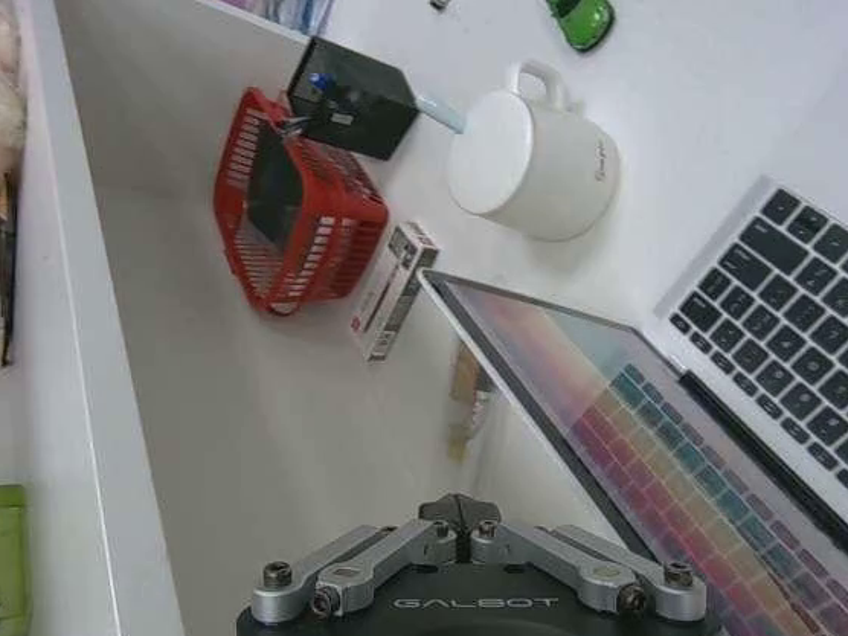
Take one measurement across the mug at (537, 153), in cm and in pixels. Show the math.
Physical size ≈ 11.7 cm
Edge pixels: (450, 188), (602, 129)
Size in pixels = √((602 − 450)² + (188 − 129)²) = 163 px
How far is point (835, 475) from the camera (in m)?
0.321
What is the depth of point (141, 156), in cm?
72.7
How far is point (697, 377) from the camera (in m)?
0.380
